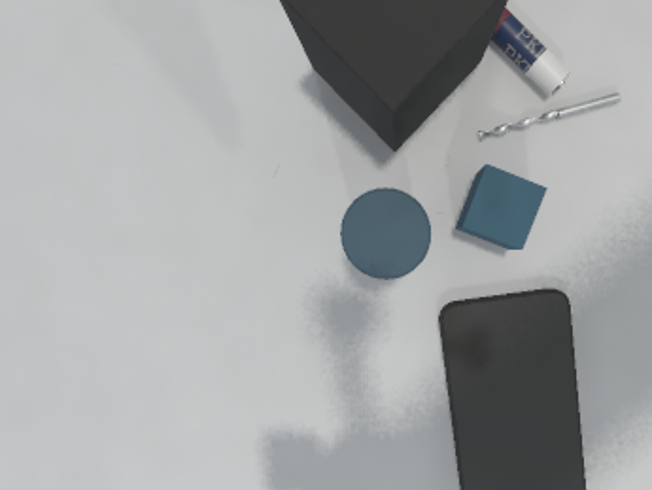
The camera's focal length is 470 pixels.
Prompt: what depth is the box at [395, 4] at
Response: 17.7 cm

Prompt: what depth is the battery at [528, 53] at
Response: 22.7 cm

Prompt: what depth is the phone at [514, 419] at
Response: 23.1 cm

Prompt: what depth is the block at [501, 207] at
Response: 21.2 cm

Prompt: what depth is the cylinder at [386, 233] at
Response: 16.6 cm

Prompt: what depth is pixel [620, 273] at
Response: 23.0 cm

